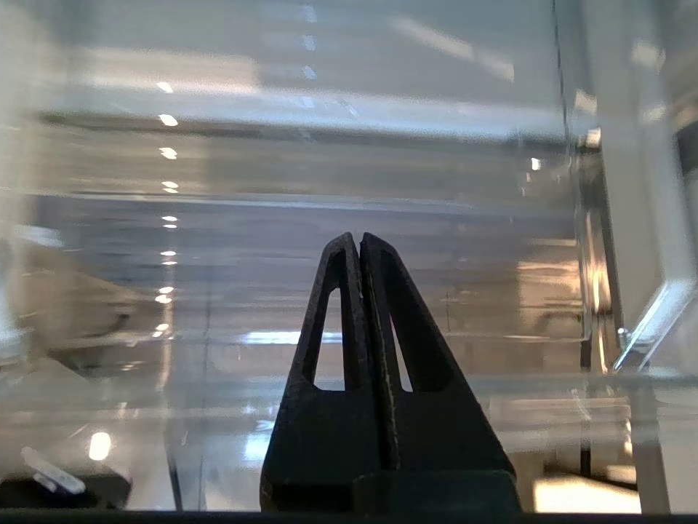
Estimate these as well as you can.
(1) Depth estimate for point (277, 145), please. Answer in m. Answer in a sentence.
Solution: From the lens, point (277, 145) is about 0.380m away.
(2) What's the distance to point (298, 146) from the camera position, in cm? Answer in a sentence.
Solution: The z-distance from the camera to point (298, 146) is 38.7cm.
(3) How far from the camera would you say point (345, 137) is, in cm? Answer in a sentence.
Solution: The z-distance from the camera to point (345, 137) is 39.1cm.
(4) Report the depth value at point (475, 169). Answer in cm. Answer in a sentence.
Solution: The camera is separated from point (475, 169) by 40.1cm.
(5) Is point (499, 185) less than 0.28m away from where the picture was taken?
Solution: No
